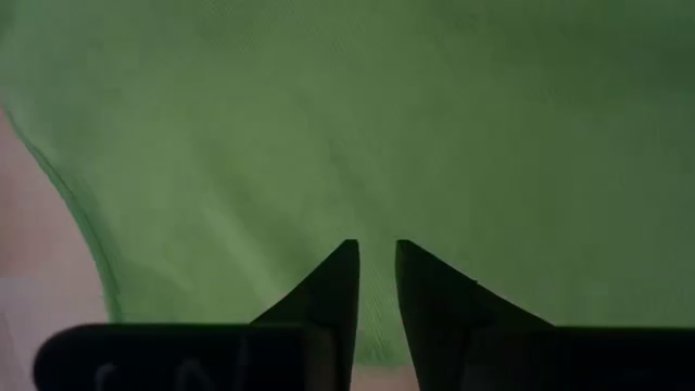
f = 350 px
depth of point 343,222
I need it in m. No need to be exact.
0.13

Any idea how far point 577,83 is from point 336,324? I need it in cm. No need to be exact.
9

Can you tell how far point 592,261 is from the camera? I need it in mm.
110

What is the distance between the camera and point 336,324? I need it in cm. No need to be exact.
6

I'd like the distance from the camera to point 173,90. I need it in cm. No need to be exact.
13

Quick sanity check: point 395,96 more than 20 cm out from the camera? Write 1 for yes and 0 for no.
0

